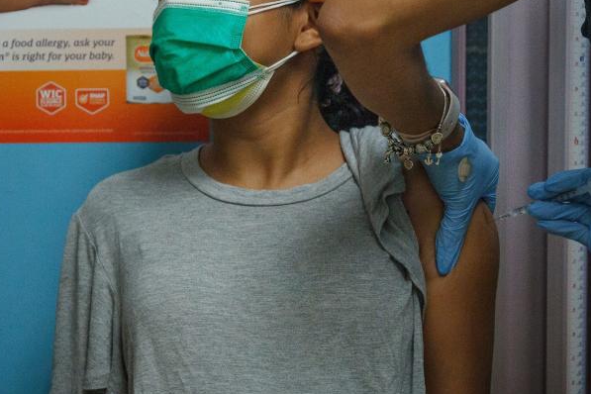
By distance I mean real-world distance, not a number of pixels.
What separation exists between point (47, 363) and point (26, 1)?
758 millimetres

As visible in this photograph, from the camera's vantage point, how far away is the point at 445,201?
4.08 ft

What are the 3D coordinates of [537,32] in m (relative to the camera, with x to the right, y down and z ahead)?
(0.48, -0.33, 1.54)

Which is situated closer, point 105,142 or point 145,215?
point 145,215

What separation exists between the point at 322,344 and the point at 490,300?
0.99 feet

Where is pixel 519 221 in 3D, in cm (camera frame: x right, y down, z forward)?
(45, 5, 157)

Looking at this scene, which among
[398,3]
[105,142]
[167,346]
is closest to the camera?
[398,3]

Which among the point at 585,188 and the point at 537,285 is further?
the point at 537,285

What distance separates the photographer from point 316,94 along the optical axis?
140 centimetres

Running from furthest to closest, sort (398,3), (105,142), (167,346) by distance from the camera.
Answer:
(105,142)
(167,346)
(398,3)

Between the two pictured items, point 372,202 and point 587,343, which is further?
point 587,343

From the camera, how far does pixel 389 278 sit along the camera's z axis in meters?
1.24

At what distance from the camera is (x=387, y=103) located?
916 millimetres

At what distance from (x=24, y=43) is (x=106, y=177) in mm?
330

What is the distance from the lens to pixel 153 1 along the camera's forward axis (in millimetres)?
1516

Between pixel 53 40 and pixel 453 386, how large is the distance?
1019mm

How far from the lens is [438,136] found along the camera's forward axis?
42.2 inches

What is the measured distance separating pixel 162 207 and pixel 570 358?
2.82 feet

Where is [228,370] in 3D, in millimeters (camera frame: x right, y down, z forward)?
(-106, 273, 1183)

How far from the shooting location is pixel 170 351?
1.19 m

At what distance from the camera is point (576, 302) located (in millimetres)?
1534

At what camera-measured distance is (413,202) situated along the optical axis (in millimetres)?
1291

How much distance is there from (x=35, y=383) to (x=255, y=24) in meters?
0.88
